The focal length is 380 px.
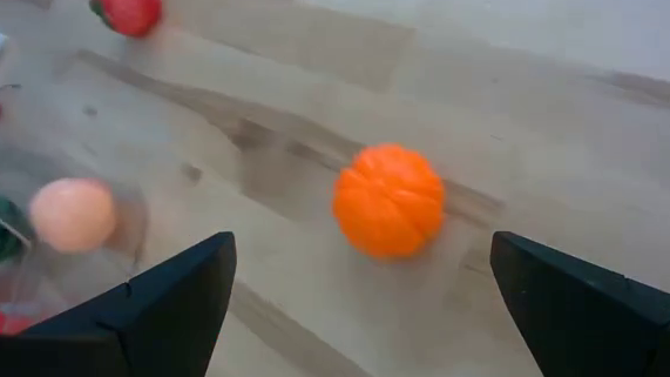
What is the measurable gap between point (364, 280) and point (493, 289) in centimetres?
6.1

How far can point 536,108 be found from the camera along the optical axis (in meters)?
0.180

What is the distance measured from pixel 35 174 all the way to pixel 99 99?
3.54 inches

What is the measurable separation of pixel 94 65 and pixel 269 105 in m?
0.209

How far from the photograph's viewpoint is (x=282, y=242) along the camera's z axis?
219mm

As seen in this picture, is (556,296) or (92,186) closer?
(556,296)

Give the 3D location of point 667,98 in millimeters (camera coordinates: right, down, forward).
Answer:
(141, -38, 159)

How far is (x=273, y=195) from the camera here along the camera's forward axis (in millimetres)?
229

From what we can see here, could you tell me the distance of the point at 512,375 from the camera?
0.515 feet

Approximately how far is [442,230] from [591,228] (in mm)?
62

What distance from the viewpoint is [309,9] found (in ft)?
0.837

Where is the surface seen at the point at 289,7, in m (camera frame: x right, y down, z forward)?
(-0.032, -0.126, 0.264)

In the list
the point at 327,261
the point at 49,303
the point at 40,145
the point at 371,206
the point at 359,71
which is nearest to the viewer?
the point at 371,206

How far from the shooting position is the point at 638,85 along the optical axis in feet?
0.539

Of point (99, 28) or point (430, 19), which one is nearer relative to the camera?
point (430, 19)

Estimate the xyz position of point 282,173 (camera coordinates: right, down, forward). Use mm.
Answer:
(-32, -9, 231)

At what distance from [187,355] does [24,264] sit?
325 mm

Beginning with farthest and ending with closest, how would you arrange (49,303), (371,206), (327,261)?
(49,303)
(327,261)
(371,206)

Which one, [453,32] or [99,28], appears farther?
[99,28]

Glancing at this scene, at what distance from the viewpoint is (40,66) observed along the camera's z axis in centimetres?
38.7

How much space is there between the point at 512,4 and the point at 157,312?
216 mm

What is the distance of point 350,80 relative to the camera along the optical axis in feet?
0.746

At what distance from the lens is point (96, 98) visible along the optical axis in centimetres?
33.1
